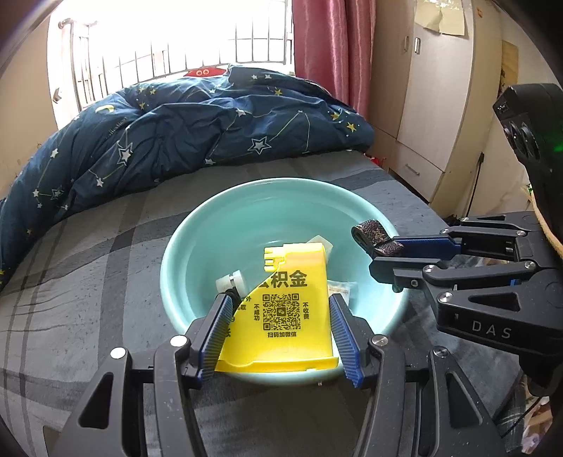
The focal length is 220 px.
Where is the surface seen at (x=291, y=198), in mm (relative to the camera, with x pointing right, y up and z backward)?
(21, 67, -319)

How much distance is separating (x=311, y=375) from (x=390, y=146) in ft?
4.255

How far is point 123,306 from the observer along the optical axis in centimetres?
26.2

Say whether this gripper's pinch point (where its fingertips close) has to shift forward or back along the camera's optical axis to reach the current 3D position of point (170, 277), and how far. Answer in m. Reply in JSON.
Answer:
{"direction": "forward", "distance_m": 0.072}

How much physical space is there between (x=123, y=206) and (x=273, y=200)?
0.397 metres

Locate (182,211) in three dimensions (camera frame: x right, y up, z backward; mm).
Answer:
(-195, 65, -409)

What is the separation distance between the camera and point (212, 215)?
11.17 inches

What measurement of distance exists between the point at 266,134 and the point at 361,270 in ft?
1.249

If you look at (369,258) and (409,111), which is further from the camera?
(409,111)

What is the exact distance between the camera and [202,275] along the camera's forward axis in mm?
259

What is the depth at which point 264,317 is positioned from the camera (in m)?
0.113

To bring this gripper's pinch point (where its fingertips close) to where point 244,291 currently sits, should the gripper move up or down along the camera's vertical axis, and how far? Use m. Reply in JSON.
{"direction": "down", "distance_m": 0.026}

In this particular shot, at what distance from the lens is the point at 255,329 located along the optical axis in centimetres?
11.0

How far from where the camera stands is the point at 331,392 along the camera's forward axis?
19.4cm

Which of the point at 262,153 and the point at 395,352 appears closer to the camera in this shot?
the point at 395,352

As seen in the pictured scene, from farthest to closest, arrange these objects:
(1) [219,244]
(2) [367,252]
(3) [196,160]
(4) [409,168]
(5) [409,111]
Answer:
(4) [409,168], (5) [409,111], (3) [196,160], (1) [219,244], (2) [367,252]

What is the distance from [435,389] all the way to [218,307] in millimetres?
102

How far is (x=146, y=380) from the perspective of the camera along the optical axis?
6.2 centimetres

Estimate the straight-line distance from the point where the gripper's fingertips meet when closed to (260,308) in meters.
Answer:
0.018

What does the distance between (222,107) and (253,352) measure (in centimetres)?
50.1

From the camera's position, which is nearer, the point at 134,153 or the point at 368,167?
the point at 134,153

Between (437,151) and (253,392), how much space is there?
3.764 ft

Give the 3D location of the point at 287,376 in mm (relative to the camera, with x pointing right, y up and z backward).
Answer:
(7, -96, -135)

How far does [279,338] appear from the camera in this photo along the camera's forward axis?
0.354 ft

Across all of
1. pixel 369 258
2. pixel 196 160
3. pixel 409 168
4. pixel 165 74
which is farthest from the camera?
pixel 165 74

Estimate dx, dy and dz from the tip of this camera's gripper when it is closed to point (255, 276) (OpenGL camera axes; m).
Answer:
(-0.032, -0.013, -0.177)

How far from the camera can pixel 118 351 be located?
62mm
